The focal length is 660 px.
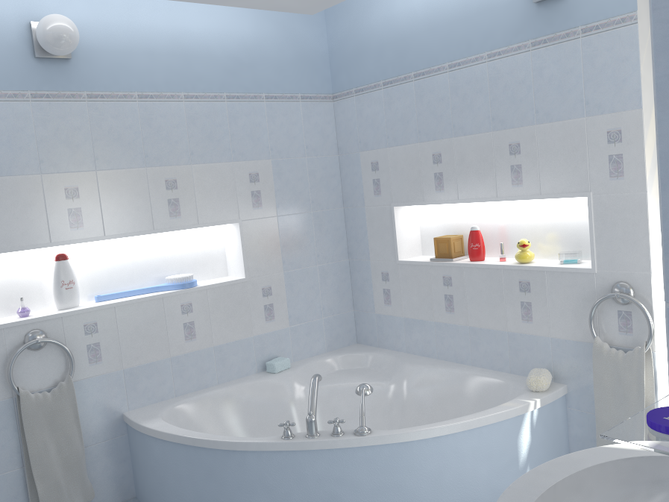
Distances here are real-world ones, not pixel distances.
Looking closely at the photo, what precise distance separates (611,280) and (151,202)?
2.26m

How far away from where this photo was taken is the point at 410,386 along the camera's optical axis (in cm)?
360

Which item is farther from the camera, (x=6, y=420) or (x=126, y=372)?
(x=126, y=372)

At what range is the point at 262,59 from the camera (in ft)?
12.6

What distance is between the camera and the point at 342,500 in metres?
2.76

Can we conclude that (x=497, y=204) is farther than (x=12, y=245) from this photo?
Yes

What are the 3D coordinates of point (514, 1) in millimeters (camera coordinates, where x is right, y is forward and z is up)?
(826, 3013, 1148)

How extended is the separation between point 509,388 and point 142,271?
202cm

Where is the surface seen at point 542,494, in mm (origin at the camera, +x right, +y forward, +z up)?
(413, 1302, -483)

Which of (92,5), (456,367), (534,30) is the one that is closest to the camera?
(534,30)

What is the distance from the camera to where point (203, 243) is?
384cm

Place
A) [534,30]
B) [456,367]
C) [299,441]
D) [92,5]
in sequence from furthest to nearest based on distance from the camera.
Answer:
[456,367] → [92,5] → [534,30] → [299,441]

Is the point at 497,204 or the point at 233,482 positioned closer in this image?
the point at 233,482

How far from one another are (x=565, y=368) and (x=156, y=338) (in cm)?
205

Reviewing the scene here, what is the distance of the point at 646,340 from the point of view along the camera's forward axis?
2.73m

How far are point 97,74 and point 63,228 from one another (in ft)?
2.52

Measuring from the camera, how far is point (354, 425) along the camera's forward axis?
12.1ft

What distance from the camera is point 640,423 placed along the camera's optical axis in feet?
3.03

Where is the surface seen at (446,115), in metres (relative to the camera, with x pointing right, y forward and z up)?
(0.58, 3.43, 0.70)

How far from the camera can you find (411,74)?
359 centimetres

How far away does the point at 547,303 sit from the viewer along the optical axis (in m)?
3.10

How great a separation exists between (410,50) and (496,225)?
1.06m

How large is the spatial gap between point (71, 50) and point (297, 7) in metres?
1.11
